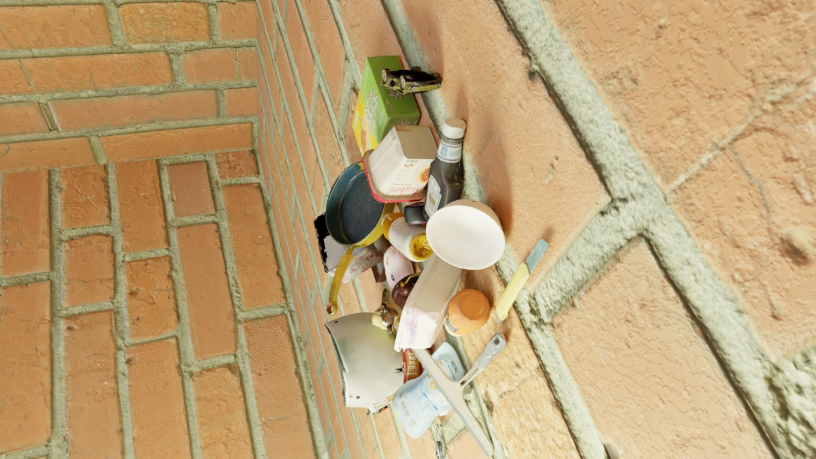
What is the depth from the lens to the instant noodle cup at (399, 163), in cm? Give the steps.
Edges: (399, 125), (399, 202)
Actual size across the view ≈ 14.2 cm
Size in the image = 202 - 125 = 77 px
Focal length ≈ 580 px
Distance = focal length * actual size / size in the image = 580 * 14.2 / 77 = 107.0 cm
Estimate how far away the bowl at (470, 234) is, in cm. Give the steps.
Edges: (425, 234), (504, 234)
Actual size across the view ≈ 11.7 cm
Size in the image = 504 - 425 = 79 px
Distance = focal length * actual size / size in the image = 580 * 11.7 / 79 = 85.9 cm
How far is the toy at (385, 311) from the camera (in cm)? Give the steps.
Edges: (389, 290), (374, 325)
Actual size across the view ≈ 8.0 cm
Size in the image = sqrt((389 - 374)^2 + (325 - 290)^2) = 38 px
Distance = focal length * actual size / size in the image = 580 * 8.0 / 38 = 122.1 cm
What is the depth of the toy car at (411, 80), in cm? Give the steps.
Edges: (381, 82), (442, 78)
Actual size across the view ≈ 10.6 cm
Size in the image = sqrt((442 - 381)^2 + (82 - 78)^2) = 61 px
Distance = focal length * actual size / size in the image = 580 * 10.6 / 61 = 100.8 cm
